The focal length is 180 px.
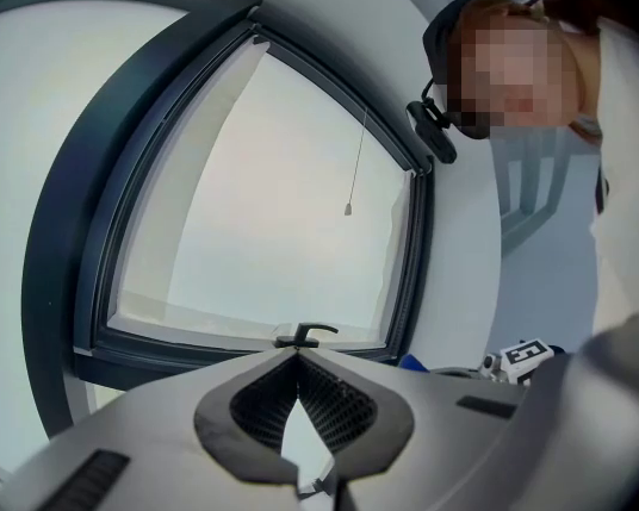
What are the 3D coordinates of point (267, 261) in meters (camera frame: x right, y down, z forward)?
(-0.111, 0.013, 0.375)

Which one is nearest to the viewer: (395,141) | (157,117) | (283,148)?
(157,117)

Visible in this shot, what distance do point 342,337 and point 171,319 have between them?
462 millimetres

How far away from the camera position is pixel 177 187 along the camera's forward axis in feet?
0.835

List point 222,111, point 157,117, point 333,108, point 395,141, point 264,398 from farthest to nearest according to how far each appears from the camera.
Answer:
point 395,141, point 333,108, point 222,111, point 157,117, point 264,398

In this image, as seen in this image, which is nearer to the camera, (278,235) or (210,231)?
(210,231)

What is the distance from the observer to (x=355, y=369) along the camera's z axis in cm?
7.7

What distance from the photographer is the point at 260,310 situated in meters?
0.367

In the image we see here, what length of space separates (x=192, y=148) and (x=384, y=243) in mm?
632

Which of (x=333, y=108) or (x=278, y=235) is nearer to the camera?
(x=278, y=235)

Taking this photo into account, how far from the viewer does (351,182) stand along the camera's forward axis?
20.91 inches

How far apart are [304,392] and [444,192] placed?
848 mm

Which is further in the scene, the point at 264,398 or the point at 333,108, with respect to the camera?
the point at 333,108

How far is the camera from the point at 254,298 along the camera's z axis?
0.359 meters

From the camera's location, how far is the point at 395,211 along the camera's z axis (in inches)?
26.94

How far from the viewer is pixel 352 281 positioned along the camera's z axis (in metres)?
0.545

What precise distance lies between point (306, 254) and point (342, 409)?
1.249ft

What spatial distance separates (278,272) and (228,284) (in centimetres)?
11.2

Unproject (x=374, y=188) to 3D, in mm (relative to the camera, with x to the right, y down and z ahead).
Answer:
(197, -233, 607)

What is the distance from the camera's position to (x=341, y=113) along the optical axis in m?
0.508

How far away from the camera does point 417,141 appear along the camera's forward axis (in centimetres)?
68.1

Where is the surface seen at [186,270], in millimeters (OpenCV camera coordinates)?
(-240, 28, 274)

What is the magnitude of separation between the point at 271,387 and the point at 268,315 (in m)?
0.326
